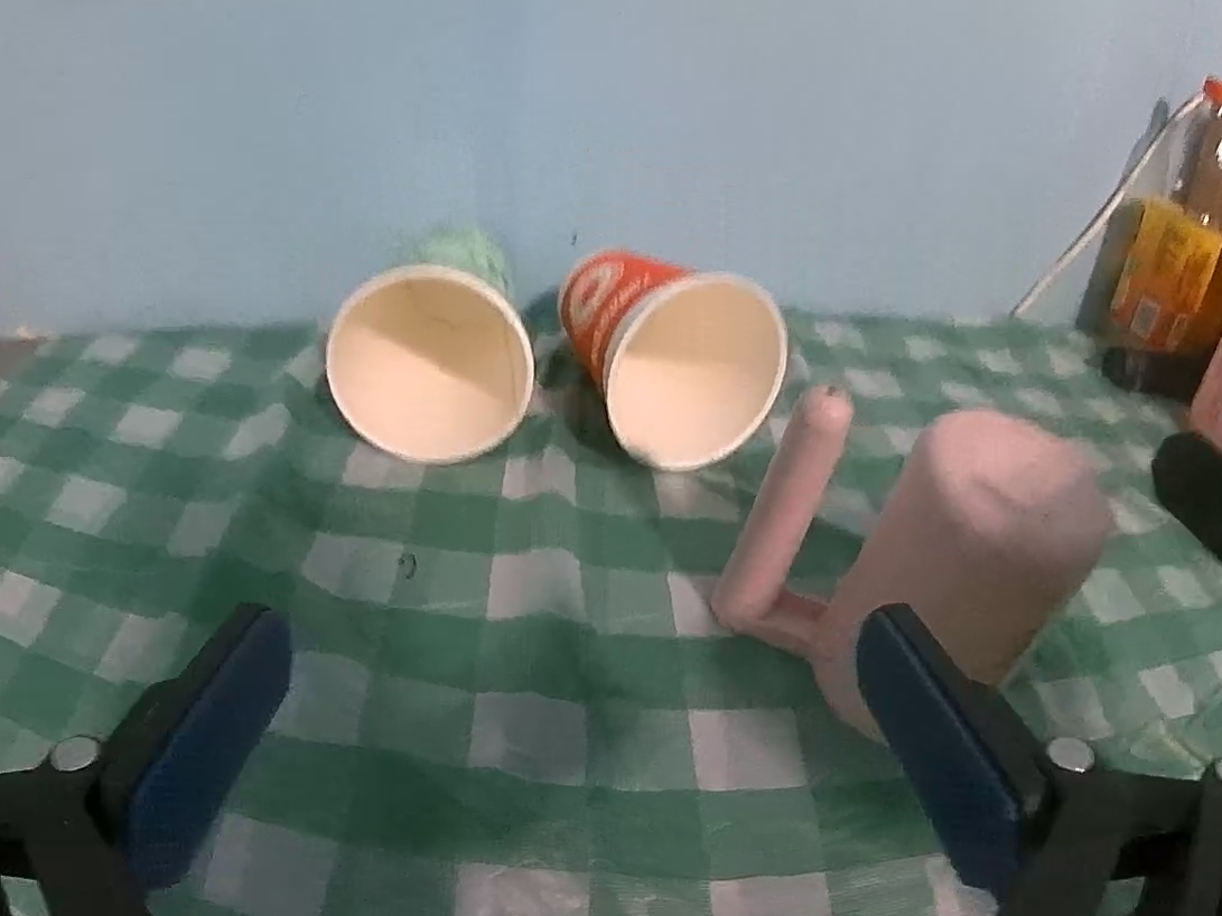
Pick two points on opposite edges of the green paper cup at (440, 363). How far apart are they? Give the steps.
True span ≈ 8.8 cm
Opposite edges: (325, 363), (533, 363)
Span in the image = 533 − 325 = 208 px
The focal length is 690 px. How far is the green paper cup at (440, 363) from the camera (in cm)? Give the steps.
Distance = focal length × true span / span in the image = 690 × 8.8 / 208 = 29.2 cm
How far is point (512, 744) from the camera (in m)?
0.190
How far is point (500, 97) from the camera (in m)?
0.350
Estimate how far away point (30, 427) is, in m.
0.283
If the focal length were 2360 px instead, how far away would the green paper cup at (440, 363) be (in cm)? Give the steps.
Distance = focal length × true span / span in the image = 2360 × 8.8 / 208 = 99.8 cm
